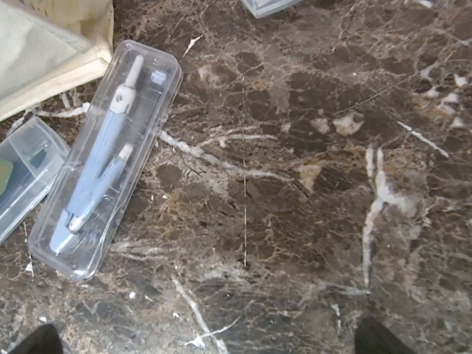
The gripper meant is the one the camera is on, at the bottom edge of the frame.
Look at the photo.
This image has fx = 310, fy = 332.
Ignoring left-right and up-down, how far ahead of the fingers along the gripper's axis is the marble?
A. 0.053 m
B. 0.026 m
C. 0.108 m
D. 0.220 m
C
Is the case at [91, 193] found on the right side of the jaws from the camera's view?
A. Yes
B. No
B
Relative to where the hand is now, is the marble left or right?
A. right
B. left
A
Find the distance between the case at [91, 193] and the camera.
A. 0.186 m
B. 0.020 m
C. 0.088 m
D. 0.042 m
A
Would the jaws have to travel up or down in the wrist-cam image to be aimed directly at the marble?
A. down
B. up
B
